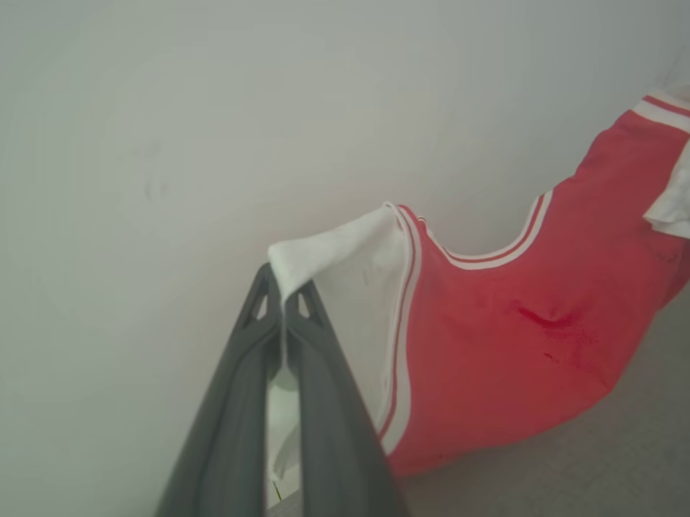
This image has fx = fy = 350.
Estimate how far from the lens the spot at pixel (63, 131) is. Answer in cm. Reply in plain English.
Seen from the camera, the spot at pixel (63, 131) lies at a depth of 21.5cm.
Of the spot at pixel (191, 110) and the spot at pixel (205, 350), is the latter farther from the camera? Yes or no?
yes
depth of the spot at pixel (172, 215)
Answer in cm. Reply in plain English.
From where the picture was taken, the spot at pixel (172, 215) is about 27.2cm away.
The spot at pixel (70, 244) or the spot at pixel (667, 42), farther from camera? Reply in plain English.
Checking the spot at pixel (70, 244) against the spot at pixel (667, 42), the farther from the camera turns out to be the spot at pixel (667, 42).
